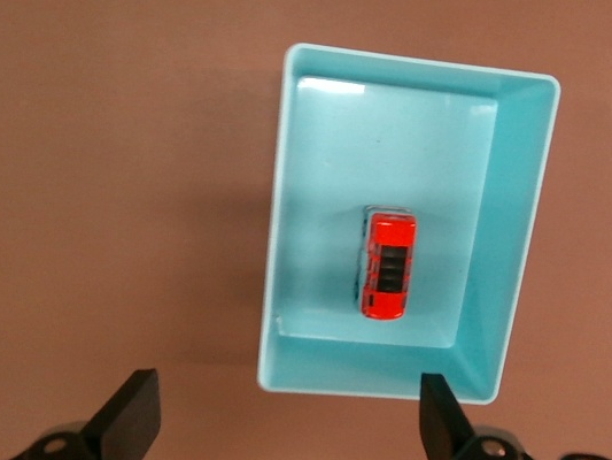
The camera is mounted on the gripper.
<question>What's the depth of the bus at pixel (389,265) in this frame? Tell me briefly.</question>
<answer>Close to 17.7 inches.</answer>
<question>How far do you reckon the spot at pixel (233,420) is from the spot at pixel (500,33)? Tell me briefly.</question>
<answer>Close to 21.2 inches.</answer>
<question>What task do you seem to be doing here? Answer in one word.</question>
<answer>Picking</answer>
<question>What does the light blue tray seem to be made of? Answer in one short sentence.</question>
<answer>It seems to be made of smooth plastic.</answer>
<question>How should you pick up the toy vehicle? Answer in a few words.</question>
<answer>Grip it gently by its sides.</answer>
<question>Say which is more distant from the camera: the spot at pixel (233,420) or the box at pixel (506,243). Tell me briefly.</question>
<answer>The more distant is the spot at pixel (233,420).</answer>
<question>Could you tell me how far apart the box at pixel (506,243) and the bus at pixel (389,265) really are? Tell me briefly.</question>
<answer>4.6 inches or so.</answer>
